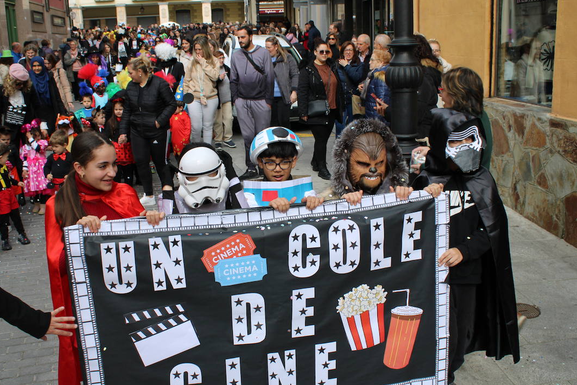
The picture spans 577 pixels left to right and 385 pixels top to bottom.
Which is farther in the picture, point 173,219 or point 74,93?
point 74,93

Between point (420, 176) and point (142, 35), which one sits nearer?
point (420, 176)

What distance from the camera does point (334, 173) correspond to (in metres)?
3.84

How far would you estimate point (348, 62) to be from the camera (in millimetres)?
9999

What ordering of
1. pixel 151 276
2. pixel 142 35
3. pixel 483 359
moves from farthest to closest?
pixel 142 35 > pixel 483 359 > pixel 151 276

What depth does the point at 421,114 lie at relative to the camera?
289 inches

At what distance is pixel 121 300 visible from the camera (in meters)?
3.03

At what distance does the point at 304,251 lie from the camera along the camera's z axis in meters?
3.16

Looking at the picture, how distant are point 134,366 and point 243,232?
2.85 feet

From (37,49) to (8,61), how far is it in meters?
1.09

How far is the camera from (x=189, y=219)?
10.1 ft

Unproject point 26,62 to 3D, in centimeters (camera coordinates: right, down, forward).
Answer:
(-595, -295, 1390)

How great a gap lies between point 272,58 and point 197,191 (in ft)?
23.9

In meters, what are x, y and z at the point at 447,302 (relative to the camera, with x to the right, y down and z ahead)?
(0.89, 0.61, 3.47)

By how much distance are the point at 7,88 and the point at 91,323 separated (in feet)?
25.7

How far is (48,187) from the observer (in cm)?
868

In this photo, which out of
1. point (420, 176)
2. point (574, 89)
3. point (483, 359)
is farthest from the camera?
point (574, 89)

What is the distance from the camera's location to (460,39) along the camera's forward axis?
916 centimetres

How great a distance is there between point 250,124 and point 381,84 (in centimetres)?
268

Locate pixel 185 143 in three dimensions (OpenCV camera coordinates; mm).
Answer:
(-1534, -738, 9194)

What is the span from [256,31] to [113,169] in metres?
22.8

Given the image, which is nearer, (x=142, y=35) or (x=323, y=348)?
(x=323, y=348)

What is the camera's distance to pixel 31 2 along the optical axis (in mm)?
28680
